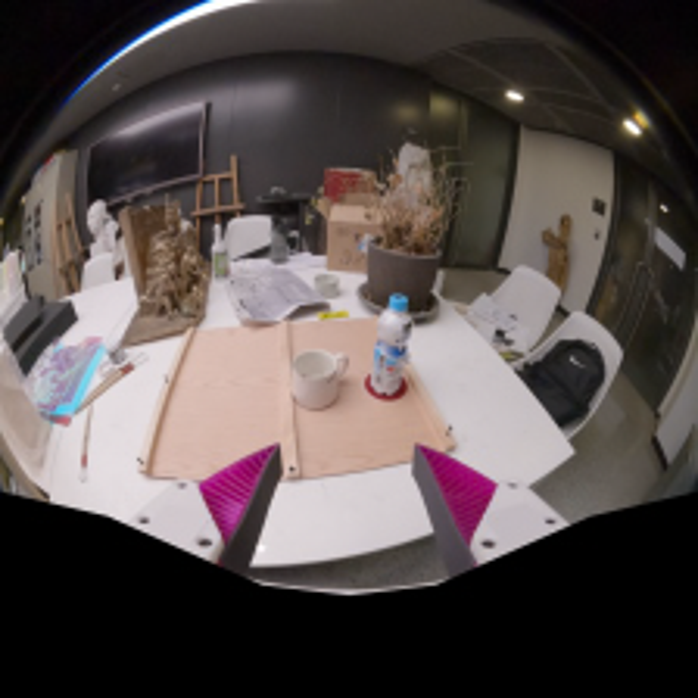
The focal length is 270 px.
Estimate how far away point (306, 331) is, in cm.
72.2
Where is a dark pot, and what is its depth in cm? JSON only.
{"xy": [400, 269], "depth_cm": 71.9}
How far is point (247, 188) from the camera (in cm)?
212.7
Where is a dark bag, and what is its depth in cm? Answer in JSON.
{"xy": [568, 378], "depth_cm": 81.9}
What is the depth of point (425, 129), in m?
2.21
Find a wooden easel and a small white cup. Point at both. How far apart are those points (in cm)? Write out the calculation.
Wooden easel: pixel (219, 194), depth ≈ 206.7 cm
Small white cup: pixel (319, 378), depth ≈ 46.6 cm
Difference in the image plane ≈ 192.4 cm
Depth difference = 206.7 − 46.6 = 160.1 cm
Straight-line distance = √(difference in the image plane² + depth difference²) = √(192.4² + 160.1²) = 250.3 cm
